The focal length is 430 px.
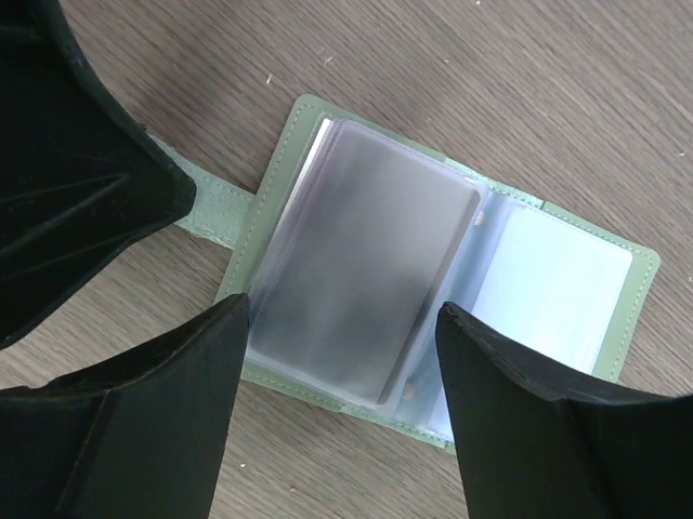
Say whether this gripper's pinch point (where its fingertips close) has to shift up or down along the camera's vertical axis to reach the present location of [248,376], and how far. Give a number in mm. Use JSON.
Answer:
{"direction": "down", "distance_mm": 26}

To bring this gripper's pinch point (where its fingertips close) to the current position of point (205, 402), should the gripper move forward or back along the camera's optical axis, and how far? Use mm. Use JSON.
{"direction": "back", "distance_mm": 46}

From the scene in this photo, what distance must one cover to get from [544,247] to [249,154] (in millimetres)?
119

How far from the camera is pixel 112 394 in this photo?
0.064 m

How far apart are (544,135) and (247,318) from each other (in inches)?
5.26

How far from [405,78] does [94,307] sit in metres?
0.140

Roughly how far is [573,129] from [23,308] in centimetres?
19.0

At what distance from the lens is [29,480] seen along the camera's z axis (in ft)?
0.169

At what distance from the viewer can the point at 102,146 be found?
9.5 cm

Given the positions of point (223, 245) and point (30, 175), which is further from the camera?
point (223, 245)

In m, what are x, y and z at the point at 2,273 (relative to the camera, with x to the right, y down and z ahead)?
(-0.075, 0.003, 0.091)

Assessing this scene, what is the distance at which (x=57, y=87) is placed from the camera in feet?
0.254

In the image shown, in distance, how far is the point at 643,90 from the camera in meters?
0.172

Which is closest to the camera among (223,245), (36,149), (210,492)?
(36,149)

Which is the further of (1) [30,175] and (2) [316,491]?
(2) [316,491]

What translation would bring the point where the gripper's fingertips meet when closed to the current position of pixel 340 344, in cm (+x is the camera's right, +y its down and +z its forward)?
(0.0, 1.4, 0.8)

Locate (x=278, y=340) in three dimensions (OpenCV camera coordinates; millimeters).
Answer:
(-25, 29, 154)

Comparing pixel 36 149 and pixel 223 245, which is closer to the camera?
pixel 36 149

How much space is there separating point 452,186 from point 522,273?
4.5cm

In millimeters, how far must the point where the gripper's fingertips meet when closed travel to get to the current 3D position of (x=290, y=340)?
22

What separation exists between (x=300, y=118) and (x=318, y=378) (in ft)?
0.317

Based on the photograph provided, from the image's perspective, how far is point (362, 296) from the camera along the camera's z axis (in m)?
0.157

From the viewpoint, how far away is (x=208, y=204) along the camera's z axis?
0.151 m

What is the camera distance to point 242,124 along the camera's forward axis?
15.2 centimetres

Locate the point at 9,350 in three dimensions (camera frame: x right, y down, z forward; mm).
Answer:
(-118, 32, 146)

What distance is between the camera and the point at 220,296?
0.501 feet

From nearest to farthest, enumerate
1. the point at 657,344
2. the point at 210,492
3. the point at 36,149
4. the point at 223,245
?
the point at 36,149, the point at 210,492, the point at 223,245, the point at 657,344
